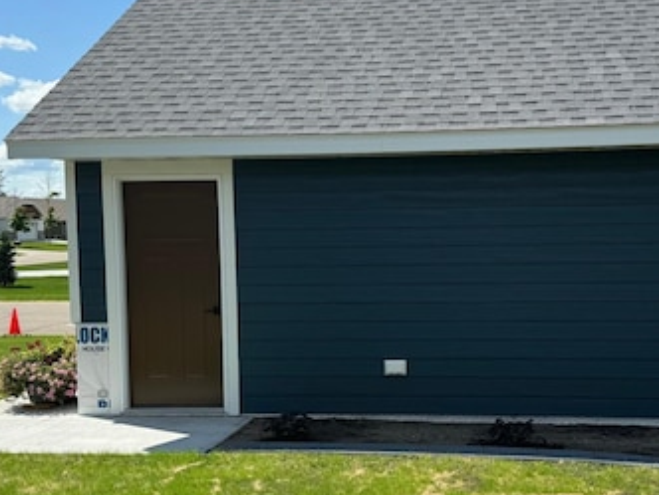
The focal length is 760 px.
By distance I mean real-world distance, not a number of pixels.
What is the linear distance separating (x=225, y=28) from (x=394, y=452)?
5.76 metres

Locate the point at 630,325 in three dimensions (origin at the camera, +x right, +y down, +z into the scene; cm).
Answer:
(280, 72, 683)

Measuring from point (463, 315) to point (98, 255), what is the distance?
12.0ft

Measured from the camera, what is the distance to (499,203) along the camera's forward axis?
713 centimetres

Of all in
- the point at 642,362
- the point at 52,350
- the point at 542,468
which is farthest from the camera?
the point at 52,350

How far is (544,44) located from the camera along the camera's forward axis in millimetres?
8028

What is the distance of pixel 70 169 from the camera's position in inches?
316

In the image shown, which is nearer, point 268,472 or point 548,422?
point 268,472

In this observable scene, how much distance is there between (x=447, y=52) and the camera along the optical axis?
27.0 ft

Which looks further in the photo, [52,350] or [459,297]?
[52,350]

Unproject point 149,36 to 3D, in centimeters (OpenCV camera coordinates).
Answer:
(-209, -249, 952)

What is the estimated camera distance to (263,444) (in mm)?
6625

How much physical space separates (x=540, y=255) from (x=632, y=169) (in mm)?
1152

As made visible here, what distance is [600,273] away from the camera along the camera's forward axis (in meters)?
6.90

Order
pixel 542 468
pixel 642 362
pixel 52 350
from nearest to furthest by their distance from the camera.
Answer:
pixel 542 468, pixel 642 362, pixel 52 350

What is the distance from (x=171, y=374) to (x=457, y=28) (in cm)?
492

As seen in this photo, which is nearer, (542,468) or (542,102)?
(542,468)

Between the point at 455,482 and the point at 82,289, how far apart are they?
4.47 metres

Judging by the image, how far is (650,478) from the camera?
516 centimetres

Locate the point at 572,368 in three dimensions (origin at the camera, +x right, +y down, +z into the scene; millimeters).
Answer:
(2300, 1145, 6987)

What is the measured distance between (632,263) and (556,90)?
5.89 ft

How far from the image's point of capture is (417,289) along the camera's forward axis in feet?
24.1

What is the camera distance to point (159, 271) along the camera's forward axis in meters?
8.12
